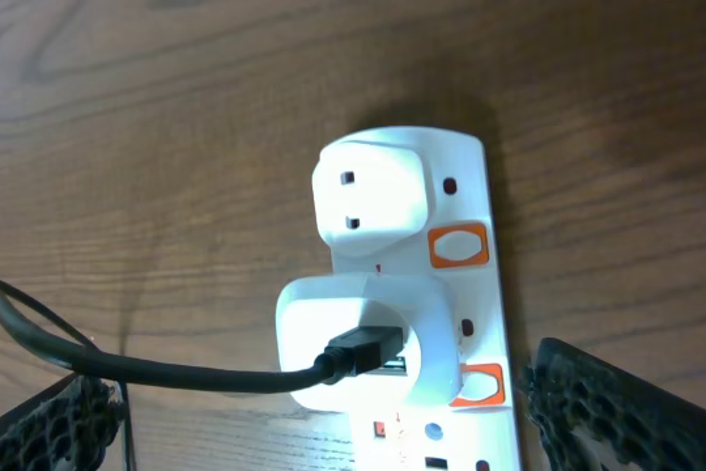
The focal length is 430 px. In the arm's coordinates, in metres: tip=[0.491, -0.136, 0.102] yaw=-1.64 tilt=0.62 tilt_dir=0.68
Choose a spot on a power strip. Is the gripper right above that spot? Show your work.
Power strip: pixel (404, 217)
Where the gripper would land: (324, 373)
Error right in the picture ≈ 0.005 m
Error up in the picture ≈ 0.042 m
Picture right, in the arm's axes = (cos(yaw), sin(yaw)) = (cos(-1.64), sin(-1.64)) = (-0.069, -0.998)
Picture up, in the arm's axes = (-sin(yaw), cos(yaw)) = (0.998, -0.069)
Move = error right * picture right + error up * picture up = 0.005 * (-0.069, -0.998) + 0.042 * (0.998, -0.069) = (0.042, -0.008) m
Goal = tip + move = (0.491, -0.136) + (0.042, -0.008) = (0.533, -0.144) m
Length of the move = sqrt(0.042^2 + (-0.008)^2) = 0.043 m
Lined up (within 0.02 m)? 0.043 >= 0.02, so no
